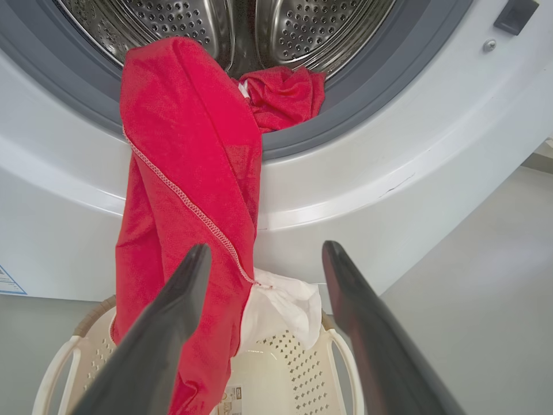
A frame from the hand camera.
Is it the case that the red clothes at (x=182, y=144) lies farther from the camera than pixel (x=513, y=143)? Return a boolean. false
